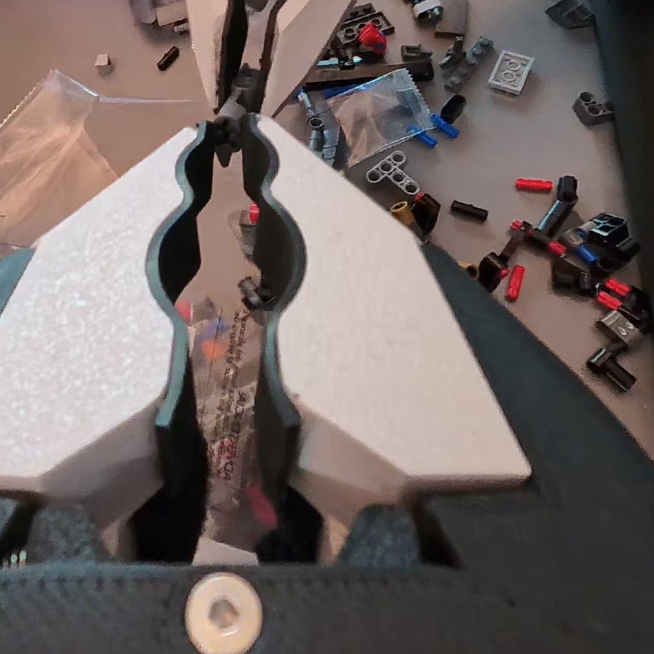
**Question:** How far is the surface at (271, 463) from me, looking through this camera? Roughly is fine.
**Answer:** I'd say 81 mm.

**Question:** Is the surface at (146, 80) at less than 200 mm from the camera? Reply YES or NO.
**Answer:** NO.

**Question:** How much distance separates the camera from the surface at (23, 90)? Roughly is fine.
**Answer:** It's roughly 313 mm from the lens.

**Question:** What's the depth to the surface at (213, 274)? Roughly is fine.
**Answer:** The surface at (213, 274) sits about 280 mm away.

